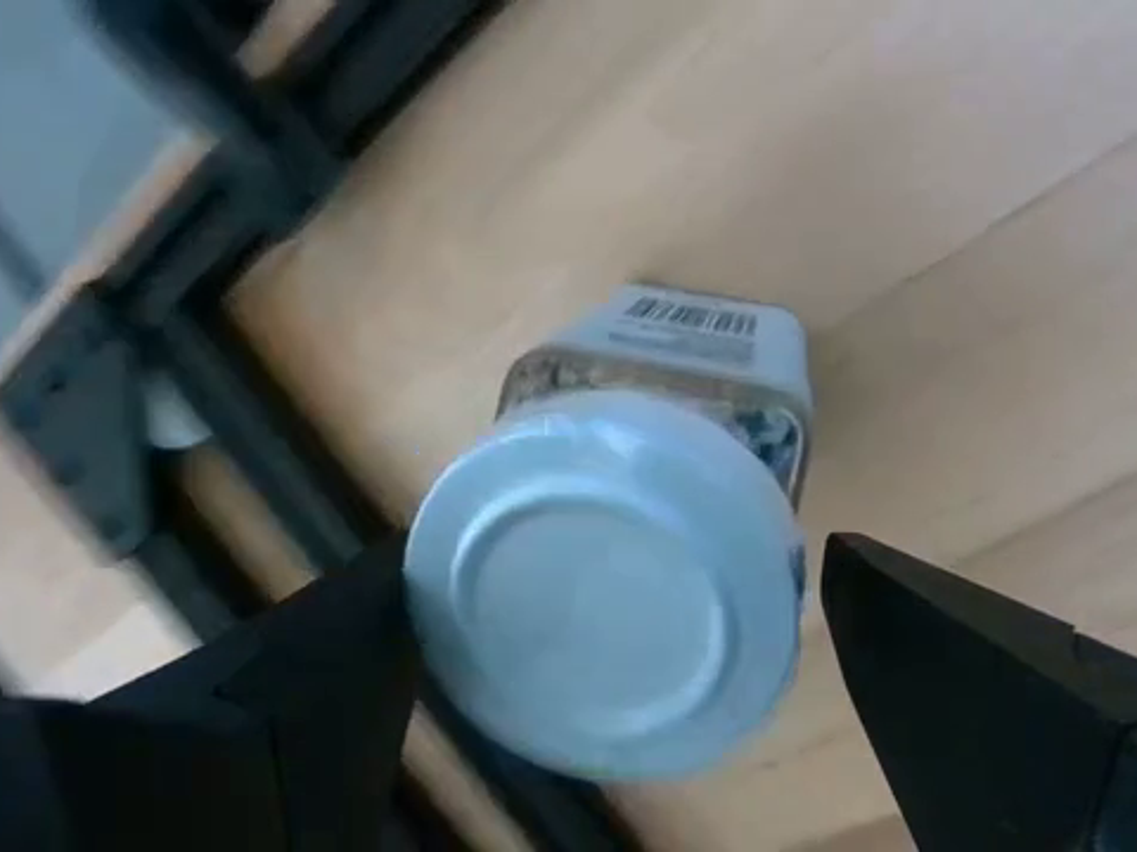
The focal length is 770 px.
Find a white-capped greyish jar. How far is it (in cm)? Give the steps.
Location: (609, 602)
Edges: (412, 526), (805, 542)
Size in the image = √((805 - 412)² + (542 - 526)²) = 393 px
True size ≈ 4.2 cm
Distance from the camera = focal length · true size / size in the image = 770 · 4.2 / 393 = 8.2 cm
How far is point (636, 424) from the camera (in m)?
0.077
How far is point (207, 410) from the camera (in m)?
0.202
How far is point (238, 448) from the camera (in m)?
0.204
